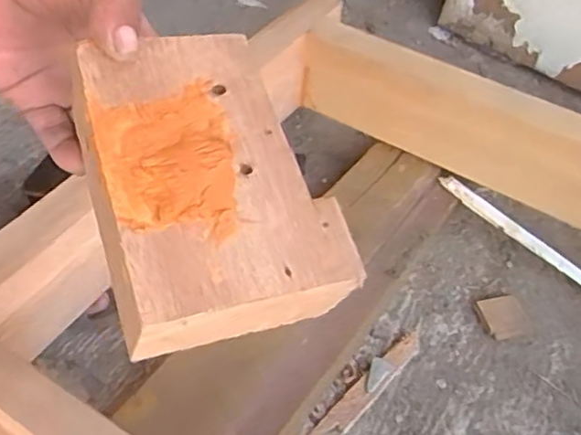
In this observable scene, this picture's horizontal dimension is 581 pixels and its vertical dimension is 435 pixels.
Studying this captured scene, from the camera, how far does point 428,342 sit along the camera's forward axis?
2.167 ft

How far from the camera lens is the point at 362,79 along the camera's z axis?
29.89 inches

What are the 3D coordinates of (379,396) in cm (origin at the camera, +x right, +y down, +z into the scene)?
(8.5, 17.3, 61.4)

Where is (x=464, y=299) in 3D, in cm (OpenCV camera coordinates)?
(19.1, 9.0, 70.5)

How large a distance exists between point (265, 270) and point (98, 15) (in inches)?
5.83

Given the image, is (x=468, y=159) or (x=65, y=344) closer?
(x=65, y=344)

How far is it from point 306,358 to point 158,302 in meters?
0.33

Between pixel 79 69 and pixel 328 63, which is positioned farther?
pixel 328 63

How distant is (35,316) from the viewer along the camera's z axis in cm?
51.7

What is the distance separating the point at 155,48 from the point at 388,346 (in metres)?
0.43

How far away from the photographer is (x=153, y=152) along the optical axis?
0.29m

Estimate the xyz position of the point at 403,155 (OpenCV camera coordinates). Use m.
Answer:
(0.135, -0.074, 0.759)

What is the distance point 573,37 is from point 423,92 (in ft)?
1.12

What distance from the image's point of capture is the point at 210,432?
0.53 meters

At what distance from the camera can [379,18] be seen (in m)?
1.03

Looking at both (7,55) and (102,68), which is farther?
(7,55)

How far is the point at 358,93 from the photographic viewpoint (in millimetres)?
765

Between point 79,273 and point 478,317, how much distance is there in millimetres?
413

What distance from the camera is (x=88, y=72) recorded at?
299mm

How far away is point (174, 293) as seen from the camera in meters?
0.26

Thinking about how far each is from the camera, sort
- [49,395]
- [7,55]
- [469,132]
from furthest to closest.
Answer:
[469,132] > [49,395] > [7,55]

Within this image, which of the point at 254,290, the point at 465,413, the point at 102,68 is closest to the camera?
the point at 254,290
